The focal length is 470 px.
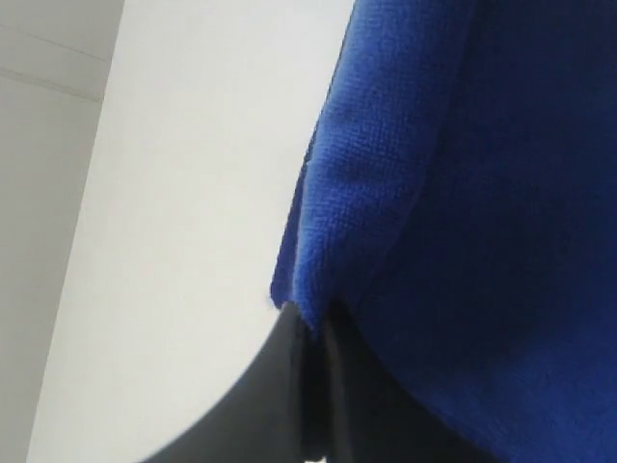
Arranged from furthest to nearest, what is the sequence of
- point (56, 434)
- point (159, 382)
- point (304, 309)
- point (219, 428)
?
point (56, 434), point (159, 382), point (304, 309), point (219, 428)

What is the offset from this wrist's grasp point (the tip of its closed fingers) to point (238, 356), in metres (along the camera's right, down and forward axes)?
(-0.034, 0.037, 0.105)

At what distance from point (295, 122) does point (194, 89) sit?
0.099 m

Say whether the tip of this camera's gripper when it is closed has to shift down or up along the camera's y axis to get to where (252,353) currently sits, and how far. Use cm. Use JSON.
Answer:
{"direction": "down", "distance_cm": 3.3}

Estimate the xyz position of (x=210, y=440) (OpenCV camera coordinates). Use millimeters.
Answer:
(-13, 30, 63)

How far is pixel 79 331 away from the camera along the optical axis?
0.360 m

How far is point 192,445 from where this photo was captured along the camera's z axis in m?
0.062

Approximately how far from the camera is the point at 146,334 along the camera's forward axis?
0.288 metres

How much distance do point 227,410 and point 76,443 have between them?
0.336m

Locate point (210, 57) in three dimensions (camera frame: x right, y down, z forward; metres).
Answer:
(-0.055, -0.088, 0.274)

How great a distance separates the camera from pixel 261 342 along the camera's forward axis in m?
0.213

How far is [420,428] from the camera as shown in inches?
2.64

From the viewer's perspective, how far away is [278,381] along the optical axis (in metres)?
0.080

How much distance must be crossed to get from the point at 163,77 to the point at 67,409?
25.4 centimetres

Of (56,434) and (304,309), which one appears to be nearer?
(304,309)

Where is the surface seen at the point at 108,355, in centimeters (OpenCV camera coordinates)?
(-13.3, 9.7, 32.0)

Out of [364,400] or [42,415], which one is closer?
[364,400]

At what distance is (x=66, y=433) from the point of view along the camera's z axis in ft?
1.164

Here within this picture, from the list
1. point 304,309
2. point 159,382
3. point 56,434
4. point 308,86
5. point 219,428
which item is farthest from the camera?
point 56,434

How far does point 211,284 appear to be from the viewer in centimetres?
24.7

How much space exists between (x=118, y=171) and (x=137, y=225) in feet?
0.183

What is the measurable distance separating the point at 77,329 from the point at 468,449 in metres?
0.364

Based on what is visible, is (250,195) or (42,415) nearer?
(250,195)

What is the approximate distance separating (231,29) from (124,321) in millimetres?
194

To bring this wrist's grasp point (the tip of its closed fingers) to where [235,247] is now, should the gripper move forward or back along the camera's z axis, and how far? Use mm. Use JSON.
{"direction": "forward", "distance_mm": 116}

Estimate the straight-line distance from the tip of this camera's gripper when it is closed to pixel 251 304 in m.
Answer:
0.106

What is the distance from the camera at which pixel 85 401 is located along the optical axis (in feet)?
1.108
